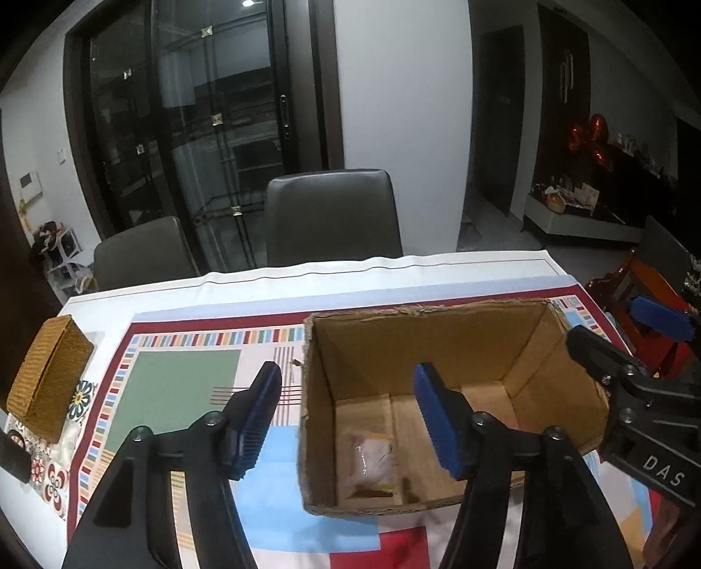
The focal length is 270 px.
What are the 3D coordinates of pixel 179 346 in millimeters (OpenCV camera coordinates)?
(-281, 82, 384)

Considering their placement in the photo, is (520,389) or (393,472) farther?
(520,389)

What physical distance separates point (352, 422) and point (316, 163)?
1175 mm

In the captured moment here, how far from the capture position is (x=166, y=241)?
0.573 meters

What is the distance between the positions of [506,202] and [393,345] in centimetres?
280.7

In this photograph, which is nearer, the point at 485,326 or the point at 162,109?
the point at 485,326

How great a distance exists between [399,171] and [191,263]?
0.934 m

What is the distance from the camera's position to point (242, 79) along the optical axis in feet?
2.765

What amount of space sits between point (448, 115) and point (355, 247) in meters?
0.792

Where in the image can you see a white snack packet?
(369, 460)

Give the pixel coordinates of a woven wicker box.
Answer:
(48, 377)

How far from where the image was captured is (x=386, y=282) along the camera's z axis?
0.477 metres

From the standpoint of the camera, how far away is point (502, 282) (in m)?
0.463

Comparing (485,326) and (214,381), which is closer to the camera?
(485,326)

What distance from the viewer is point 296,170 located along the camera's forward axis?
1160 mm

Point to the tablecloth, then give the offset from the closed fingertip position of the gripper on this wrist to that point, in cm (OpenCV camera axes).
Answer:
(184, 385), offset (-23.8, 9.4, 19.6)

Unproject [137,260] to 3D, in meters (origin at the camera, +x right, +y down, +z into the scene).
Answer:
(-0.570, -0.102, 0.566)

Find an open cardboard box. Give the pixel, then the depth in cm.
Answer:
(437, 346), 23.6 cm

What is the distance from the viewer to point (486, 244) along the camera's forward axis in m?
1.933

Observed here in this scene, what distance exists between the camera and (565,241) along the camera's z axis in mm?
1817

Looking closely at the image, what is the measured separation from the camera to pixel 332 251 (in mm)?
757
